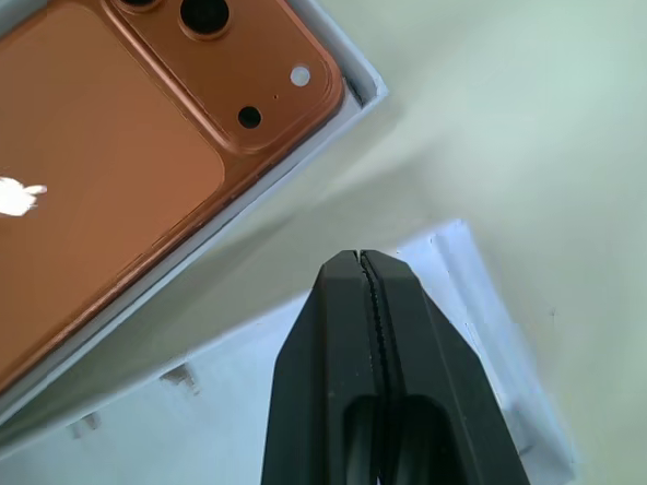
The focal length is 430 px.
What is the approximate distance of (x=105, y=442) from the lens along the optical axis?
146 mm

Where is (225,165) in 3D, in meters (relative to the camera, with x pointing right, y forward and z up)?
(-0.031, 0.135, 0.024)

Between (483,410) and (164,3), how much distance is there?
0.143 m

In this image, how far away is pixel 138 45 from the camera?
13.3 cm

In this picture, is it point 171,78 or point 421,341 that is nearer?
point 421,341

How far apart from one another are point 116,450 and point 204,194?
93 mm

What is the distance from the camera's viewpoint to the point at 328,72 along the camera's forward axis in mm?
139

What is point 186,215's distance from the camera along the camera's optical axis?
133 mm

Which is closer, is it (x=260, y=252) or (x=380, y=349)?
(x=380, y=349)

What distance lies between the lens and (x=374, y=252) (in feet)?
0.301

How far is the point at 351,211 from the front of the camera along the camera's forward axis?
0.526 ft

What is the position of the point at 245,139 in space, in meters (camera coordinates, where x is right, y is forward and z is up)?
(-0.025, 0.136, 0.033)

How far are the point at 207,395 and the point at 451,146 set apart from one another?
128 mm

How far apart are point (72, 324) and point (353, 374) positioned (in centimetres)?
10.5

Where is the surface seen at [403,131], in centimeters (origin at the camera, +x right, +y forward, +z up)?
(3.0, 16.2, 4.2)

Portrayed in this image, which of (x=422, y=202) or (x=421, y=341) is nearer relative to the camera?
(x=421, y=341)

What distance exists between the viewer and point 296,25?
13.8cm

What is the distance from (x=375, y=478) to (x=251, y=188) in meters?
0.096

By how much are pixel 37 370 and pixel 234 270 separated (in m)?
0.067

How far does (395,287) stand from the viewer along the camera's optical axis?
7.5 cm

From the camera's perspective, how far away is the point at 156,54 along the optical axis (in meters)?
0.134
